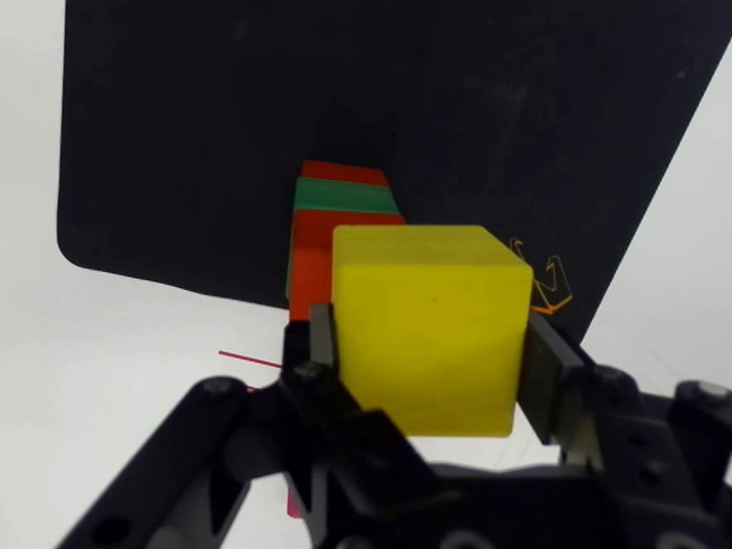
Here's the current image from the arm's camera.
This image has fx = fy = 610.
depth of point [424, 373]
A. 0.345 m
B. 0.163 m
B. 0.163 m
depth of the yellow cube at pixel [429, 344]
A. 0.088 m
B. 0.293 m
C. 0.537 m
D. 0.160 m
D. 0.160 m
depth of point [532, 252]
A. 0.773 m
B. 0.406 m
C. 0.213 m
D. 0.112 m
B. 0.406 m
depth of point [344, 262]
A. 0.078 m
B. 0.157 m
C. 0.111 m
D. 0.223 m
B. 0.157 m
